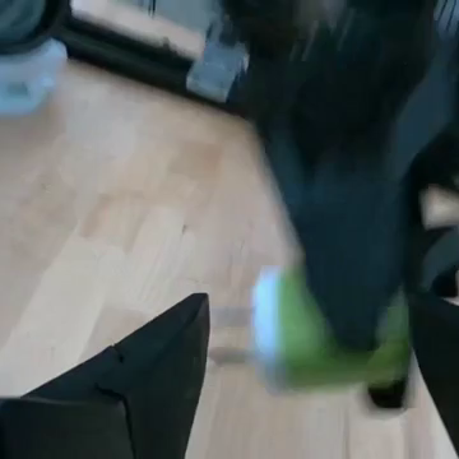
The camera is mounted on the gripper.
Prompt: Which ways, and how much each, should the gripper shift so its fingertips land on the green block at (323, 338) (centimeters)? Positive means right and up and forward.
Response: (0.4, -0.4, -0.9)

